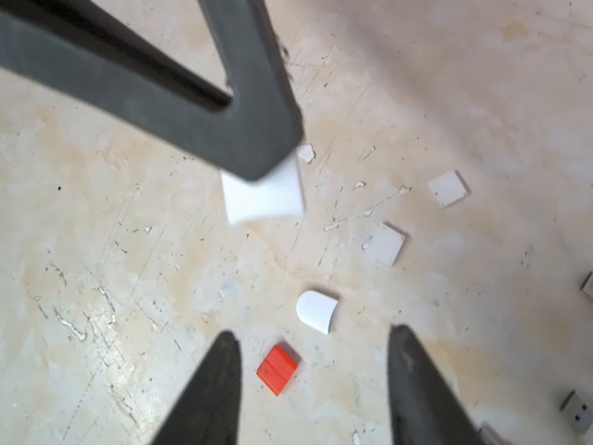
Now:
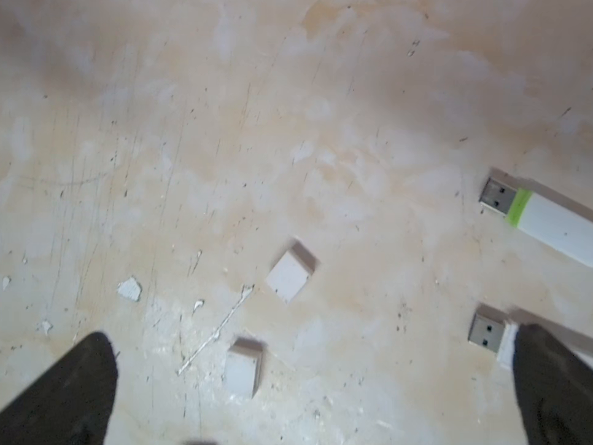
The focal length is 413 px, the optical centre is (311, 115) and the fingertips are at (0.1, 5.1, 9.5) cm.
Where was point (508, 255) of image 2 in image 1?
out of view
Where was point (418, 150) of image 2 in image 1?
[569, 144]
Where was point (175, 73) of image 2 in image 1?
[393, 22]
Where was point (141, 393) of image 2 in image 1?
[286, 232]
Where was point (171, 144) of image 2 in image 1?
[374, 66]
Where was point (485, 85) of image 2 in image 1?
out of view
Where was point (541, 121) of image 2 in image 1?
out of view
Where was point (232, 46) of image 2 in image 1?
[443, 23]
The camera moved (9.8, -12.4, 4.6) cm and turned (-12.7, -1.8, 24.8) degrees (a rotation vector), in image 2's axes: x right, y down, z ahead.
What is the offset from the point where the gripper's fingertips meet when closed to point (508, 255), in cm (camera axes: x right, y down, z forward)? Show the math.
Same point in image 1: out of view, so can't triangulate
Depth by eye ≈ 18.5 cm
Right of the camera ≈ 8.8 cm
Down from the camera ≈ 5.9 cm
From the fingertips = (right, down, depth) - fingertips = (8.8, 5.9, 18.5) - (0.1, 5.1, 9.5) = (8.7, 0.8, 9.0) cm
Between the fingers? no
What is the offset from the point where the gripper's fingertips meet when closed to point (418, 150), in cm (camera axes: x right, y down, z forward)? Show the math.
Same point in image 1: (569, 144)
Lens distortion: small
Corrected for the turn = (569, 144) rotated by (12.7, 1.8, -24.8) degrees = (565, -67)
Shift in y = -67 - 150 = -217 px
Pixels from centre = -67 - 115 = -182 px
Depth = (focal length × move down - pixels from centre × move ahead) / shift = (413 × (-12.4) - (-182) × 4.6) / (-217) = (-5121.2 - (-837.2)) / (-217) = -4284 / (-217) = 19.7 cm
Right of the camera = (x - centre x) × depth / focal length = (418 - 311) × 19.7 / 413 = 5.1 cm
Down from the camera = (y - centre y) × depth / focal length = (150 - 115) × 19.7 / 413 = 1.7 cm
From the fingertips = (right, down, depth) - fingertips = (5.1, 1.7, 19.7) - (0.1, 5.1, 9.5) = (5.0, -3.4, 10.2) cm
Between the fingers? no
